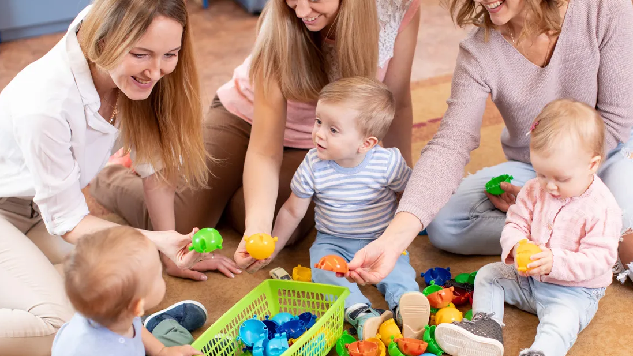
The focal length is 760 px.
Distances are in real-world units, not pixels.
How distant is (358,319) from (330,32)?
26.9 inches

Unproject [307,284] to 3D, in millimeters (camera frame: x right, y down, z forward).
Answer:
(-19, 236, 1675)

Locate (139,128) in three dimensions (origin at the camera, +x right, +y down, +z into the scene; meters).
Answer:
(-0.40, -0.11, 1.73)

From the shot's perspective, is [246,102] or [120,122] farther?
[246,102]

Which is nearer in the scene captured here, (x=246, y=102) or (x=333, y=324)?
(x=333, y=324)

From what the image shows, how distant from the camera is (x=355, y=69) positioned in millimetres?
1796

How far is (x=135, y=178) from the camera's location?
6.95 ft

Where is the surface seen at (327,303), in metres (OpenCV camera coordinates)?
(0.02, 0.28, 1.68)

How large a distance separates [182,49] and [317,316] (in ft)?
2.17

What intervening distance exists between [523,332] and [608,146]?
0.49 m

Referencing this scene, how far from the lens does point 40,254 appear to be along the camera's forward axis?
5.46 feet

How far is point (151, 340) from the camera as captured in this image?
1.47 meters

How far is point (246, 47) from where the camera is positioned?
3338 mm

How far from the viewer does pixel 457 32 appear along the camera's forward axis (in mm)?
3363

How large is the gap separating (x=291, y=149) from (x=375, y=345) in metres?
0.73

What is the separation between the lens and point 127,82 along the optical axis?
151 cm

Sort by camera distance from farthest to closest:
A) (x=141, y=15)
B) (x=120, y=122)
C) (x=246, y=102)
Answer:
1. (x=246, y=102)
2. (x=120, y=122)
3. (x=141, y=15)

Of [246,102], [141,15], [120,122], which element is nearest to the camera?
[141,15]

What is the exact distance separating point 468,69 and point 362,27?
27 cm

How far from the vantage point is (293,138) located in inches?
82.0

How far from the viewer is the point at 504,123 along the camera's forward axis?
102 inches

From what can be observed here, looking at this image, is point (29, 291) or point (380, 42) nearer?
point (29, 291)

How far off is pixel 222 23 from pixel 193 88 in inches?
79.0
